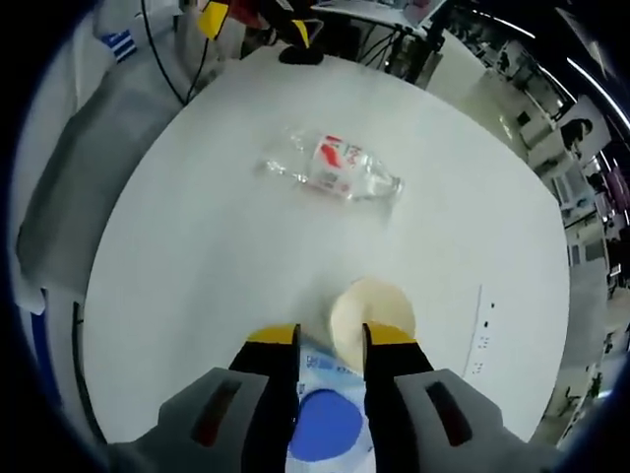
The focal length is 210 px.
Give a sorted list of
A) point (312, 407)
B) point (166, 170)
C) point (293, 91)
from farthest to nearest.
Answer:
1. point (293, 91)
2. point (166, 170)
3. point (312, 407)

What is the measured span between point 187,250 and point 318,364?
188 millimetres

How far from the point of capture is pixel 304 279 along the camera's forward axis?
0.700 feet

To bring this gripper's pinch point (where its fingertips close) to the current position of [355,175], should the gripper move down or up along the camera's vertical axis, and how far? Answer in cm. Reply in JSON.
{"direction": "up", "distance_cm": 11.0}

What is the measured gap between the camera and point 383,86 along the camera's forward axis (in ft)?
1.22

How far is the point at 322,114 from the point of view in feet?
0.99

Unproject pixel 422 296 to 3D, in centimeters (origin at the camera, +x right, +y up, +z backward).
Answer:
(11.8, -8.1, -22.7)

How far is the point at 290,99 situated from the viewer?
1.006 ft

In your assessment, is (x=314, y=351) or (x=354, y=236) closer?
(x=314, y=351)

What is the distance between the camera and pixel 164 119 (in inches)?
10.11

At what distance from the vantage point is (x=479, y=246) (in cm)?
26.8

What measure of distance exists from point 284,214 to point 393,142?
0.21 metres

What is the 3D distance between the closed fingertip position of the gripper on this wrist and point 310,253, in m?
0.10

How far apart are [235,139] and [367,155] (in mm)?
188

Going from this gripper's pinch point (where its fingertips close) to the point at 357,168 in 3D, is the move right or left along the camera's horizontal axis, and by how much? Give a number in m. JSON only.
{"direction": "right", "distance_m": 0.021}

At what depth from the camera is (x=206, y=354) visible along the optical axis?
0.545 feet

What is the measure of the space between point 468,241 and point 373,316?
22.7 centimetres

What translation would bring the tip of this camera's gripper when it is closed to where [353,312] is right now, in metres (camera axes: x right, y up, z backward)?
(0.008, -0.002, -0.008)

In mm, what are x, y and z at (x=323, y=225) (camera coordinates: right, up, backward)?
(-4, 5, -238)

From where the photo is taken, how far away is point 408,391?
0.156 ft

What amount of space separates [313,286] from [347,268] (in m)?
0.04

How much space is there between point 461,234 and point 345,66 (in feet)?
1.44

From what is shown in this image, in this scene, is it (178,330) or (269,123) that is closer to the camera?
(178,330)

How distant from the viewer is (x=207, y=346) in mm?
170

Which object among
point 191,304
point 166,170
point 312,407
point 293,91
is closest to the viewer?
point 312,407

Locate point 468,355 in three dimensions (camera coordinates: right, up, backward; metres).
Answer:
(0.201, -0.179, -0.205)

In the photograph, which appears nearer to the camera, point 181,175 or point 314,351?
point 314,351
